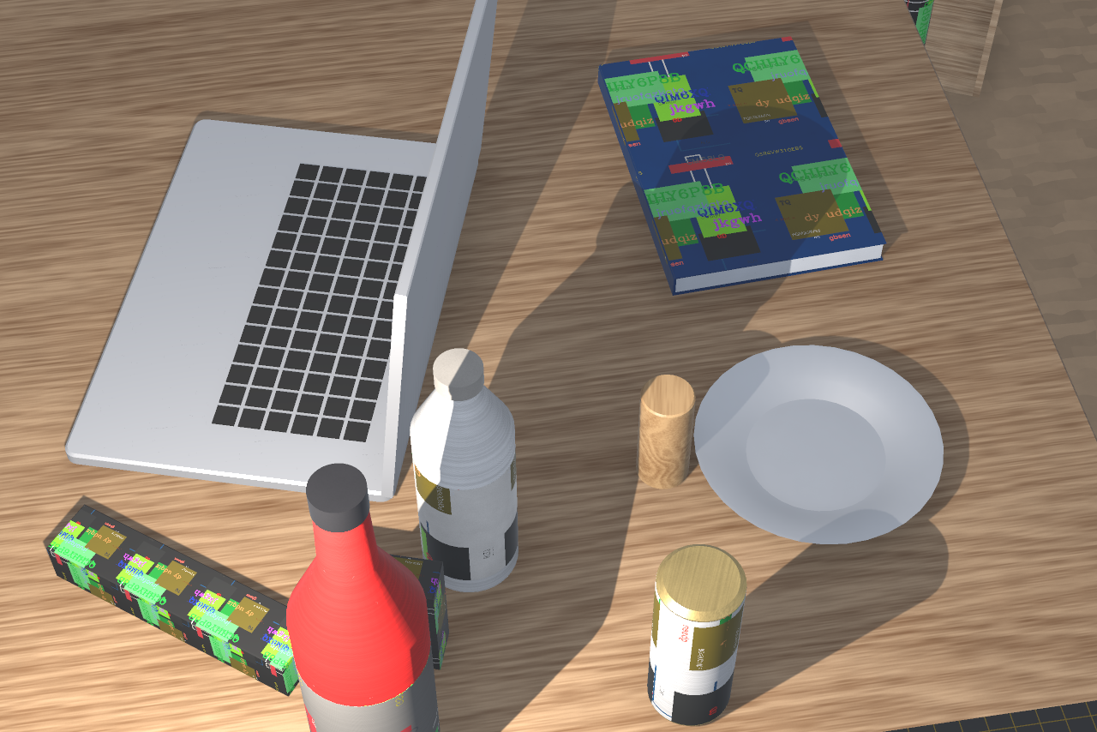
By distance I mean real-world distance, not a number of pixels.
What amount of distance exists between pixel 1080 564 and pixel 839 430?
0.19m

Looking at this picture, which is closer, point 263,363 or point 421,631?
point 421,631

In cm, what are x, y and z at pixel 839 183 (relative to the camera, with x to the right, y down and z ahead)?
(22.8, -14.3, 140.7)

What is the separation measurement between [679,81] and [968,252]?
10.97 inches

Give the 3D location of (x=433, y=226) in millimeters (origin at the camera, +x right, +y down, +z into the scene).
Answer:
(-74, -89, 1148)

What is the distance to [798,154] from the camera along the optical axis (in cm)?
142.7

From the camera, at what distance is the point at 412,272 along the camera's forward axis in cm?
107.8

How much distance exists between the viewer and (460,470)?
1087mm

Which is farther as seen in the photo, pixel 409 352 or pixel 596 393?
pixel 596 393

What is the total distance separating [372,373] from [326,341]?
0.05 meters

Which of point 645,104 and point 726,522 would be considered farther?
point 645,104

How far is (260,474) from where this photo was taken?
1241 millimetres

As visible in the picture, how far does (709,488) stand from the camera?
124.7cm

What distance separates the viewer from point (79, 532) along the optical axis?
46.58 inches

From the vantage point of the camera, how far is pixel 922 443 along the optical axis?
1.25 metres

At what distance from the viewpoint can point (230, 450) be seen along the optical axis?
125.4cm

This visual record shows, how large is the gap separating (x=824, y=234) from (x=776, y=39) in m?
0.23
